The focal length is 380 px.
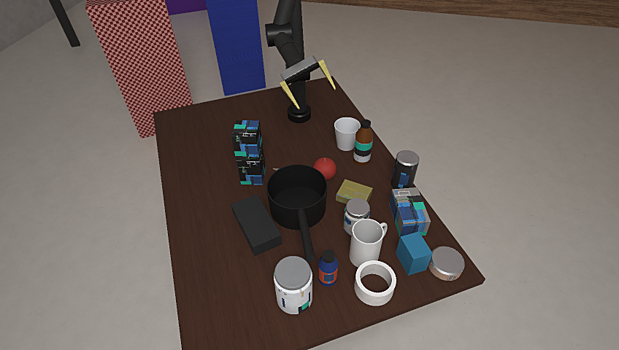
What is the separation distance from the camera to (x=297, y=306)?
0.870 m

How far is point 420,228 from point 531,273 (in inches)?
38.13

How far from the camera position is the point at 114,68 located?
199.3cm

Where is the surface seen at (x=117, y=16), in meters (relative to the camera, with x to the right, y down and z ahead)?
(-0.920, -0.762, 1.832)

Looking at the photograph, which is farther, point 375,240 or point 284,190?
point 284,190

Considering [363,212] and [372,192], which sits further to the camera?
[372,192]

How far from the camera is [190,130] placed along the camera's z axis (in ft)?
4.547

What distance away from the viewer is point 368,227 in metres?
0.978

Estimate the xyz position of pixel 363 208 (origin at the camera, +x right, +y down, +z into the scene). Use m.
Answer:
(0.143, 0.087, 1.005)

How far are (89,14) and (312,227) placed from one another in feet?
5.068

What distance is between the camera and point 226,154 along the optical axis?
1.294m

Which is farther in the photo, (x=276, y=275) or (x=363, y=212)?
(x=363, y=212)

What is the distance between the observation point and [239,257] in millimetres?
1015

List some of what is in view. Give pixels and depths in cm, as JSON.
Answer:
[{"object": "block", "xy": [413, 253], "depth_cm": 92.7}, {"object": "pot", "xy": [297, 195], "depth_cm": 116.0}, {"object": "box", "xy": [352, 192], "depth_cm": 113.6}]

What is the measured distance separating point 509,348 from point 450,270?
0.781 m

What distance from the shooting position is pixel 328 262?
34.96 inches

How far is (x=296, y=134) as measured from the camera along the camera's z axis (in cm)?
136.6

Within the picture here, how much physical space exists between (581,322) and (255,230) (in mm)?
1391
